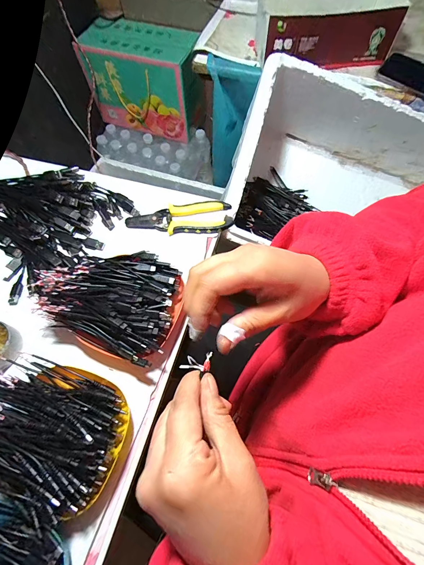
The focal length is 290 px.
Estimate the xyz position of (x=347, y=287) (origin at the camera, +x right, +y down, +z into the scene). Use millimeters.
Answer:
(113, 4, 240)

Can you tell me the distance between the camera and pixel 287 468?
25.9 centimetres

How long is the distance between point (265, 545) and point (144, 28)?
1082 mm

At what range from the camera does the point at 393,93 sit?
56.0 cm

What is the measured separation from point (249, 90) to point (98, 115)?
575 mm

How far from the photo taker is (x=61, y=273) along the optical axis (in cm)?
37.9

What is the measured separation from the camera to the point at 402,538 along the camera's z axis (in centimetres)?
16.5

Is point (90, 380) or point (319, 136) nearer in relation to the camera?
point (90, 380)

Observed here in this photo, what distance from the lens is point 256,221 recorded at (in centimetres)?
58.2

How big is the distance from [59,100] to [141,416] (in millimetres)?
821

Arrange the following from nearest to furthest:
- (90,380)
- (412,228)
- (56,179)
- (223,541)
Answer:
1. (223,541)
2. (412,228)
3. (90,380)
4. (56,179)

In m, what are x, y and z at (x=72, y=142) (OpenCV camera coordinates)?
(-0.390, -0.392, 0.803)

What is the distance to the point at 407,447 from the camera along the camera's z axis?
0.544ft

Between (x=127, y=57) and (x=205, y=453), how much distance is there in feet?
3.019

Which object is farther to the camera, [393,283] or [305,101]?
[305,101]

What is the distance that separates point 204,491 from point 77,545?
265 millimetres

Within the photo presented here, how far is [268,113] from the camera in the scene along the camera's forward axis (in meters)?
0.647

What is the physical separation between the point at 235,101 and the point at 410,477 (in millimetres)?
736

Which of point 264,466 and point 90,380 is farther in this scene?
point 90,380

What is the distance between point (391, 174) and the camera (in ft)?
2.347

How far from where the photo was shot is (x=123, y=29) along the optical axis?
2.611 ft

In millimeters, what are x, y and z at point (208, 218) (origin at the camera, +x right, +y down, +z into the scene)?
(-7, -113, 506)

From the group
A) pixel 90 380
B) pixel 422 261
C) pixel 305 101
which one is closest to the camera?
pixel 422 261
